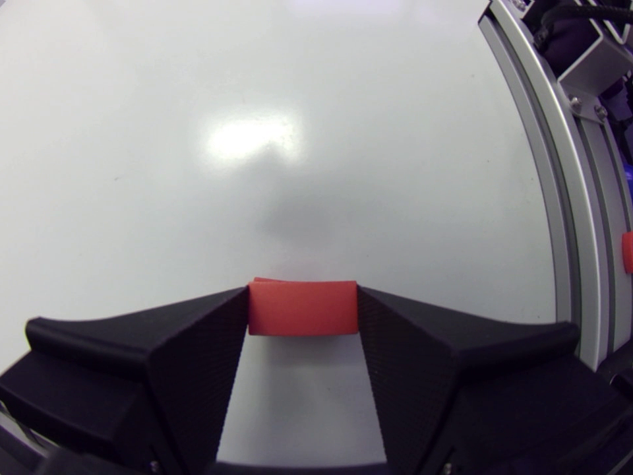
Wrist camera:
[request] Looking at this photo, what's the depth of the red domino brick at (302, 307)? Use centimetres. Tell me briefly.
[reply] In this image, the depth of the red domino brick at (302, 307) is roughly 14 cm.
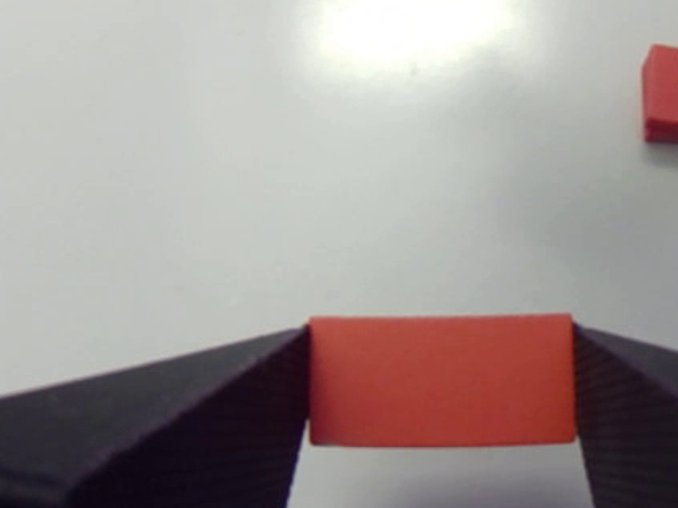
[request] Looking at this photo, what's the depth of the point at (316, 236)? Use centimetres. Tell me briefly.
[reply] In this image, the depth of the point at (316, 236) is roughly 18 cm.
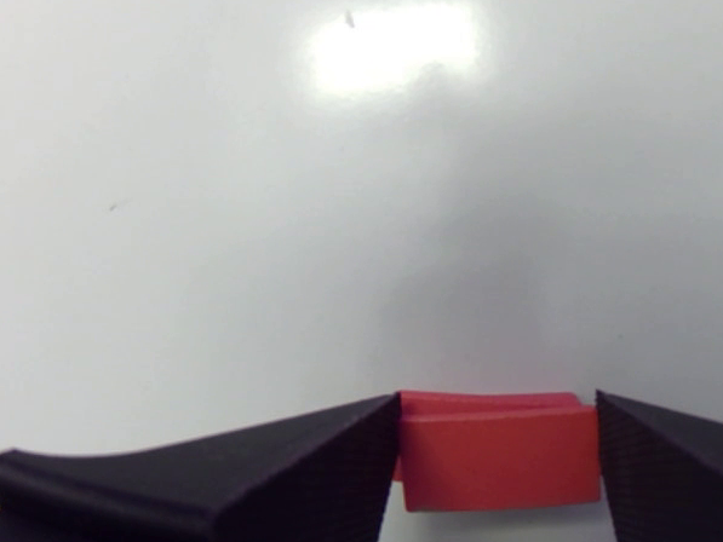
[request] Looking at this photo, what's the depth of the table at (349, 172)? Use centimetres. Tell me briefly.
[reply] In this image, the depth of the table at (349, 172) is roughly 14 cm.
